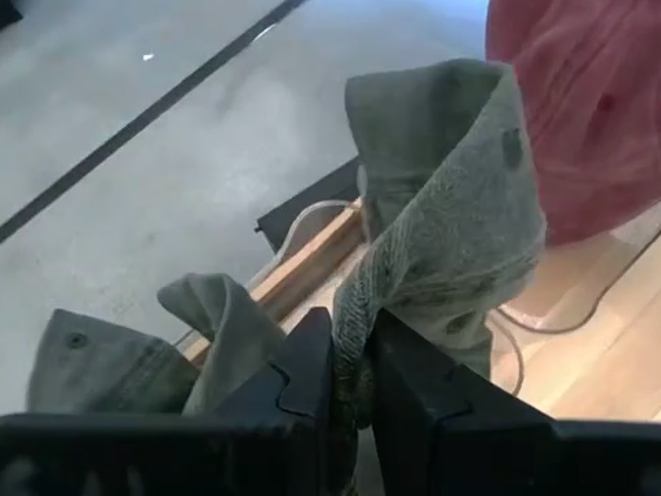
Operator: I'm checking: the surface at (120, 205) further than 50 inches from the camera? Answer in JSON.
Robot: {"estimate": true}
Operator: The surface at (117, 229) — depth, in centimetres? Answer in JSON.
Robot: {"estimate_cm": 151.3}
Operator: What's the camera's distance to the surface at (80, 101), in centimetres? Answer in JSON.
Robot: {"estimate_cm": 182.9}
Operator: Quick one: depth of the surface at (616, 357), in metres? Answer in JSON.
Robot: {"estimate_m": 0.341}
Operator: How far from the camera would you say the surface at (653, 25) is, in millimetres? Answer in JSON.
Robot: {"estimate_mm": 228}
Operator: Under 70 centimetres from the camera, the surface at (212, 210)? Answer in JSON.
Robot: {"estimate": false}
